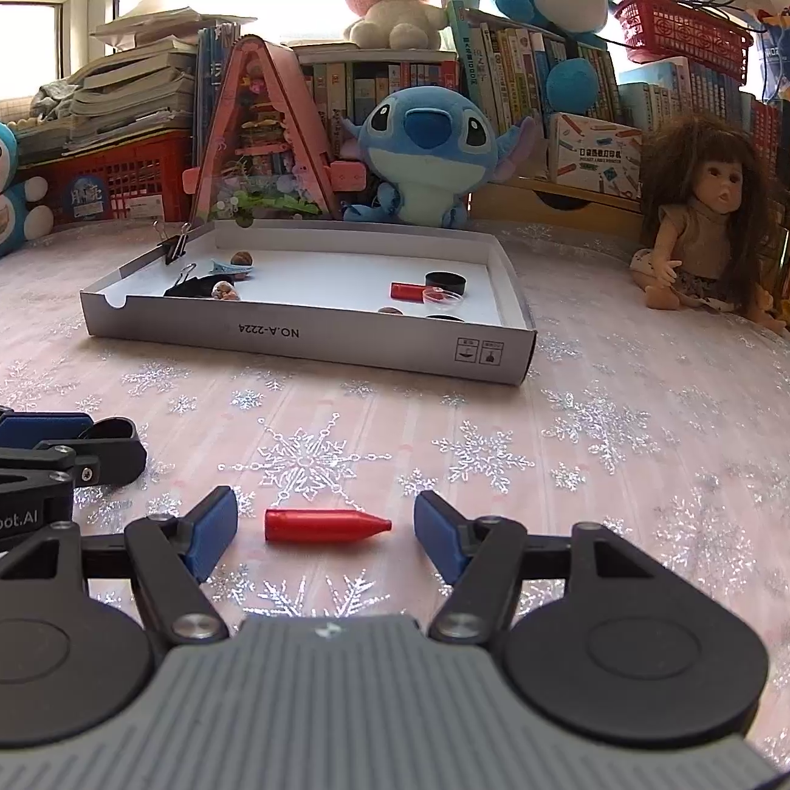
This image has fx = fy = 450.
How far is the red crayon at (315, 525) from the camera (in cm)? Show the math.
Real span ≈ 4.5 cm
Endpoints: (264, 525), (390, 527)
Apparent span = √((390 − 264)² + (527 − 525)²) = 126 px
Depth = focal length × real span / apparent span = 450 × 4.5 / 126 = 16.1 cm
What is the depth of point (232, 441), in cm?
20.6
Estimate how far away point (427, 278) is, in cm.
35.9
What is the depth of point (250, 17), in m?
0.506
